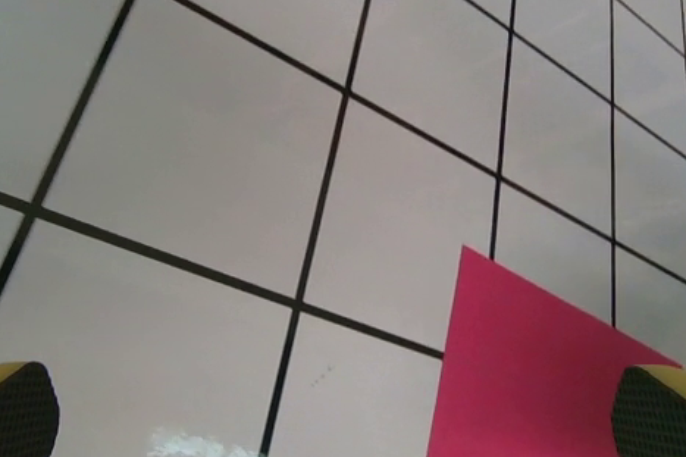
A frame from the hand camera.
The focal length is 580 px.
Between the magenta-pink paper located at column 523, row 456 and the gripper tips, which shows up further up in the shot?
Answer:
The gripper tips.
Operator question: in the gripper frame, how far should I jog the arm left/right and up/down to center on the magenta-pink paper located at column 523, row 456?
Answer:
8.9 cm to the right and 15.9 cm down.
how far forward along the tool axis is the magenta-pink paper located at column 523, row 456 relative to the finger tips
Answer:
11.3 cm.
